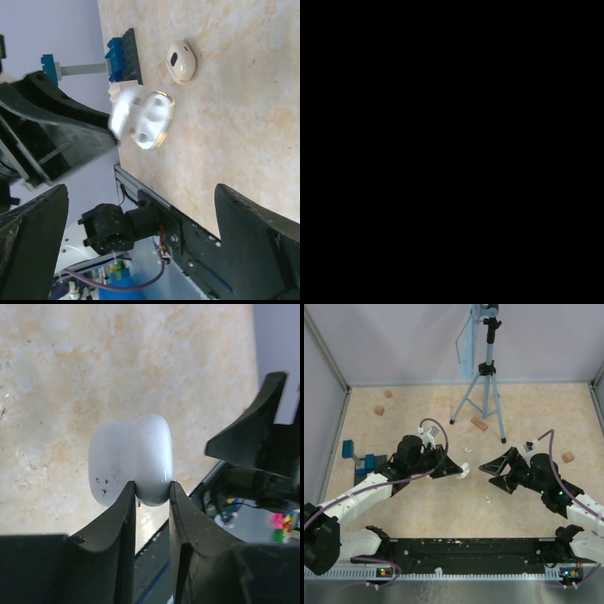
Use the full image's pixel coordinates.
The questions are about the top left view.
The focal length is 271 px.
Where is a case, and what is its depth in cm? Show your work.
Location: (154, 122)
Edges: (114, 106), (169, 126)
Size in the image = √((169 − 114)² + (126 − 106)²) = 59 px
True size ≈ 4.5 cm
Distance = focal length × true size / size in the image = 271 × 4.5 / 59 = 20.7 cm
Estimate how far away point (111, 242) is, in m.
0.49
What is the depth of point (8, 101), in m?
0.23
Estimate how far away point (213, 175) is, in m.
0.36
